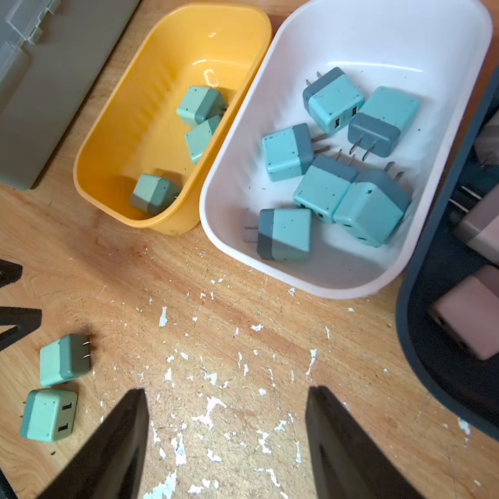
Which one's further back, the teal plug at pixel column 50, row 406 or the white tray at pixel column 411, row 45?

teal plug

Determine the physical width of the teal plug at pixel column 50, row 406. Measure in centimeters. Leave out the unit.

5.0

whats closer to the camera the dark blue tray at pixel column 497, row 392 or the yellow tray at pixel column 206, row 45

dark blue tray

